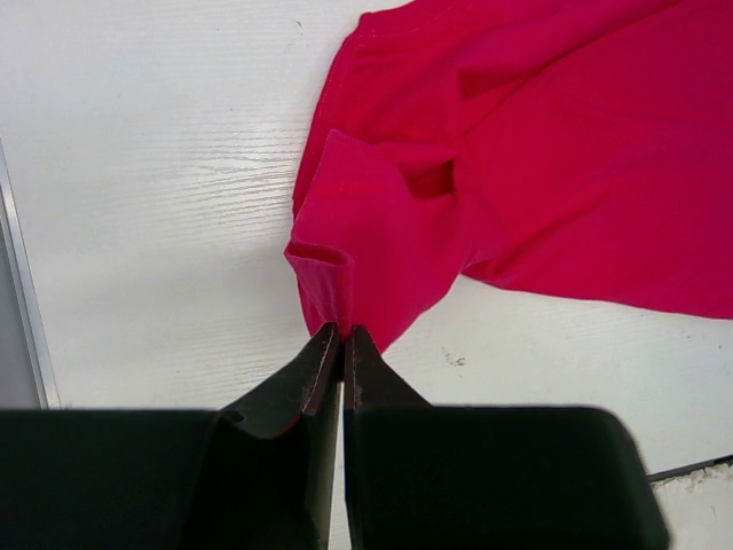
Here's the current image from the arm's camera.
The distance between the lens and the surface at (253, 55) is 297 mm.
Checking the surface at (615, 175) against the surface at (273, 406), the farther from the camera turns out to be the surface at (615, 175).
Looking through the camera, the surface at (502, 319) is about 354 mm away.
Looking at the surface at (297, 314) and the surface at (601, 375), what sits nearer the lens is the surface at (297, 314).
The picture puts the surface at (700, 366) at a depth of 395 mm.
